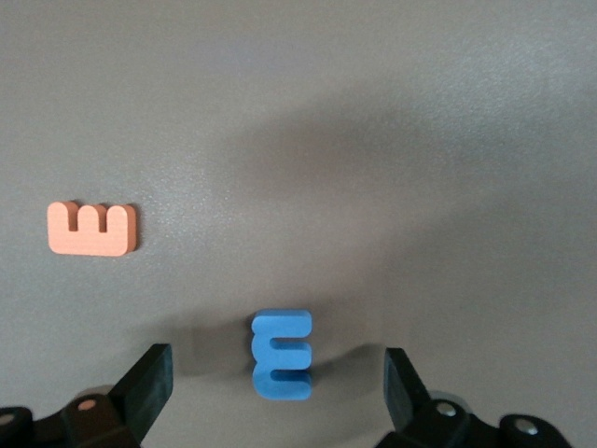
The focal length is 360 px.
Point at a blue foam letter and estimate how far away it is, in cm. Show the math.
Location: (281, 378)
Edge pixels: (282, 310), (282, 399)
Apparent size = 399 − 310 = 89 px
Real size ≈ 3.8 cm
Depth = focal length × real size ÷ apparent size = 360 × 3.8 ÷ 89 = 15.4 cm
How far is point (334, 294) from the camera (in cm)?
15.2
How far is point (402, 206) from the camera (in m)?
0.147
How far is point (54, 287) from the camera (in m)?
0.151
